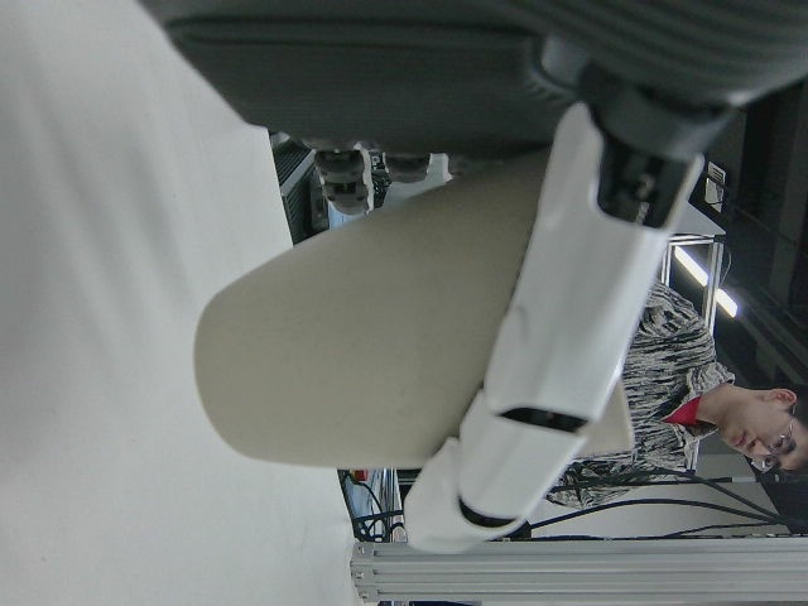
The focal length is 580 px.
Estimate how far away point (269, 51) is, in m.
0.08
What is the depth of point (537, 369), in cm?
9.0
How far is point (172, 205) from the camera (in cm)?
32.4
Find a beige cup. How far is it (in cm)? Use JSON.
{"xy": [355, 340], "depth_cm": 11.8}
